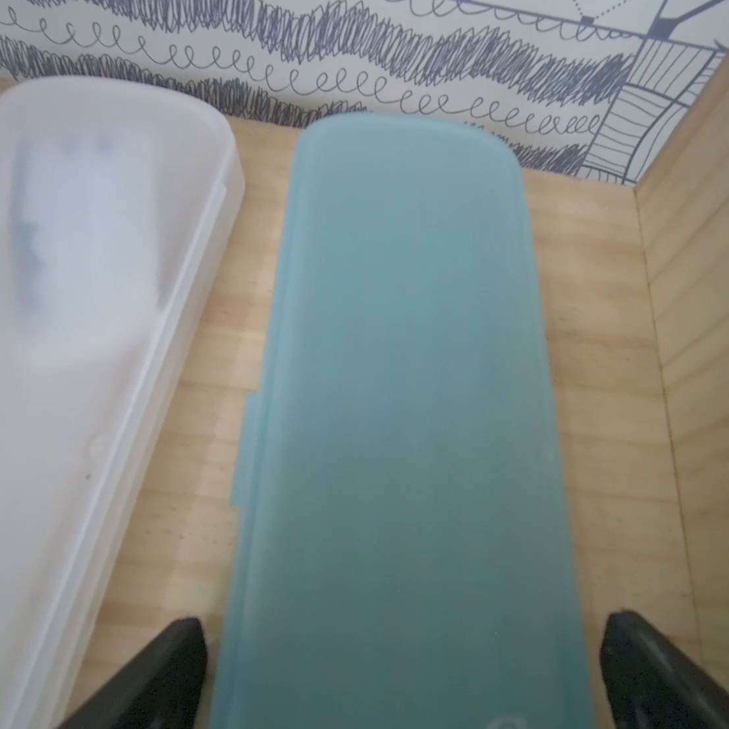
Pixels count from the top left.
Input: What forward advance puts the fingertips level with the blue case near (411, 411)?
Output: ~3 cm
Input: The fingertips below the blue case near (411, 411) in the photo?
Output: Yes
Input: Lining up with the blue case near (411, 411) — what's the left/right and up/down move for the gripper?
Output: Right 0 cm and up 3 cm
